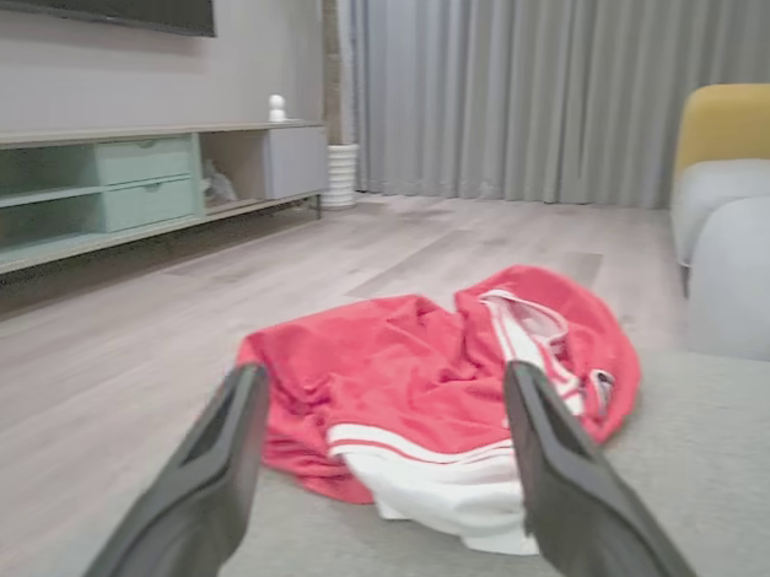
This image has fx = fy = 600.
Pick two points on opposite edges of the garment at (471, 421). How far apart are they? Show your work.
Real size ≈ 23.5 cm
Edge pixels: (273, 467), (638, 383)
Size in pixels = √((638 − 273)² + (467 − 383)²) = 375 px
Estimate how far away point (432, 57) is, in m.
3.72
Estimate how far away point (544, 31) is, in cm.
344.0
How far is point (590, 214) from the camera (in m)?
3.29
